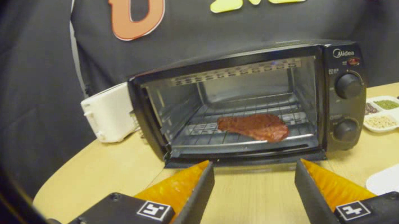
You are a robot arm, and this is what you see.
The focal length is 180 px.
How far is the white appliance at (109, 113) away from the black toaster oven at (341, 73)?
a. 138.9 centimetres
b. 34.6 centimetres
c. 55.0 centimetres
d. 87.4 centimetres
c. 55.0 centimetres
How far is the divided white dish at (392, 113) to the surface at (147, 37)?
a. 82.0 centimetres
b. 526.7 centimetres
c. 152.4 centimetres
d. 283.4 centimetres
a. 82.0 centimetres
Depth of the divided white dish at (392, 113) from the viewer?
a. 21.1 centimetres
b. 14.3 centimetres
a. 21.1 centimetres
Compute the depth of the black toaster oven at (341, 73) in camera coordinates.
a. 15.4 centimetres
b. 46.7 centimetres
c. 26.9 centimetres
a. 15.4 centimetres
